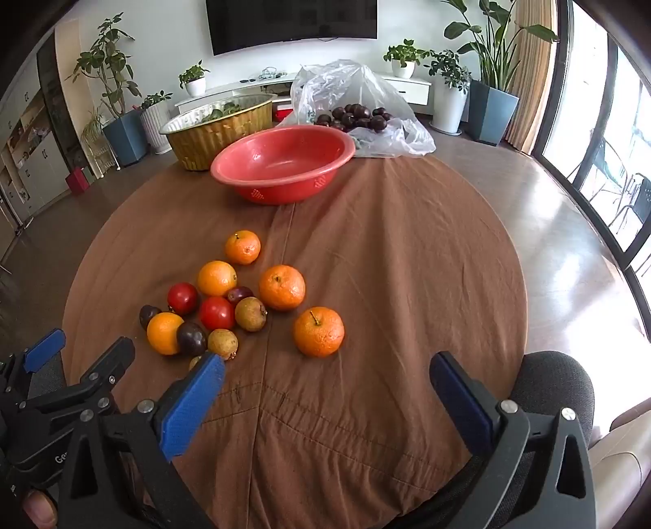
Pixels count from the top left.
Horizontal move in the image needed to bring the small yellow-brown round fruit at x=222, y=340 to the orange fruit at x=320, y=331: right.
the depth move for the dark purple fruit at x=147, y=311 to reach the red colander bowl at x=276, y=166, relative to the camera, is farther
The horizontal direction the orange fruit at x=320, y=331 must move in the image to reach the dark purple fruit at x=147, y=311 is left.
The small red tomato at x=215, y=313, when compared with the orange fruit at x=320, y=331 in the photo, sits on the left.
